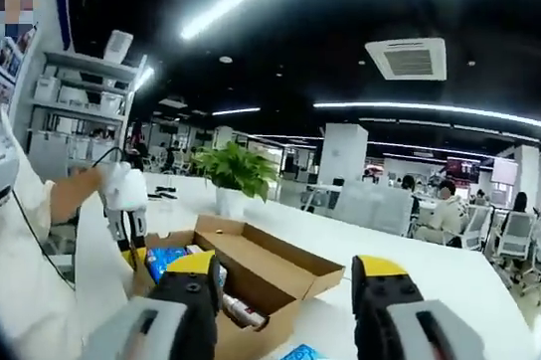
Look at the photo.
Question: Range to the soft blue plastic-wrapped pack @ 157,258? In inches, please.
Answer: 12.2 inches

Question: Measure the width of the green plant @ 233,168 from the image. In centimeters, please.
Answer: 18.4 centimeters

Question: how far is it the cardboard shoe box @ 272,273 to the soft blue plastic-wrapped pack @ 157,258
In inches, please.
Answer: 8.4 inches

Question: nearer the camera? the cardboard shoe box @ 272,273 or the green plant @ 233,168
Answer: The cardboard shoe box

